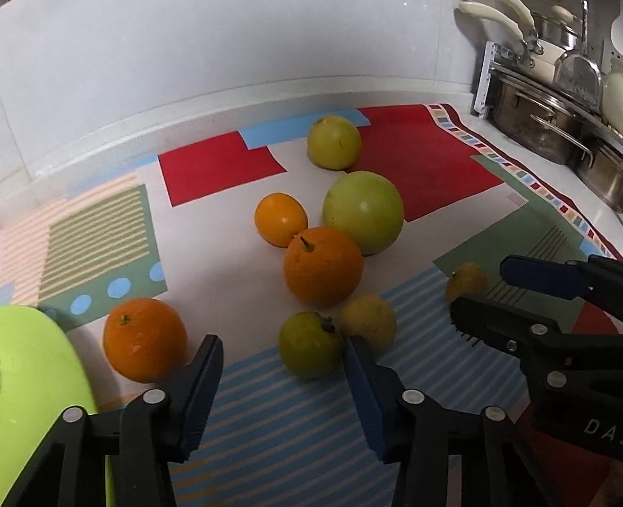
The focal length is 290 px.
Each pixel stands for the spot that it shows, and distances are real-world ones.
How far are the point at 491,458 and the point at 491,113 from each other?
2.030 feet

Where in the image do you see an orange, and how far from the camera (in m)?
[145,338], 0.103 m

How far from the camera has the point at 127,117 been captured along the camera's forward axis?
0.23m

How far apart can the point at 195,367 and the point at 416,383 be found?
0.330ft

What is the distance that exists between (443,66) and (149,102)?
1.516 ft

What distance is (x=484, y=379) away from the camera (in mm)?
123

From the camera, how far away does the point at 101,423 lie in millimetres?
56

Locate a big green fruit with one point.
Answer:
(363, 211)

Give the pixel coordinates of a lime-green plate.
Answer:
[17,419]

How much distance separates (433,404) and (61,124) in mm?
346

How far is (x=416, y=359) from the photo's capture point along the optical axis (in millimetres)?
133

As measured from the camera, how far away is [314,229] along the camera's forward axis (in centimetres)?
14.6

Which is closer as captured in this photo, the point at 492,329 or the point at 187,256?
the point at 492,329

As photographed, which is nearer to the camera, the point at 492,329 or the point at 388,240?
the point at 492,329

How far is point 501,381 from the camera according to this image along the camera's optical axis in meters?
0.12

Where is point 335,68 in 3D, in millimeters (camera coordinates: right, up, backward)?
(35, 234, -314)

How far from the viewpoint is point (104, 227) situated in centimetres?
19.2

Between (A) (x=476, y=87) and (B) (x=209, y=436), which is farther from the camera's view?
(A) (x=476, y=87)

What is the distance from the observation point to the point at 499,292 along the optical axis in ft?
0.54

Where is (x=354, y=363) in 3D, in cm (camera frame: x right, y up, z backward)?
(1.6, -3.9, -9.8)
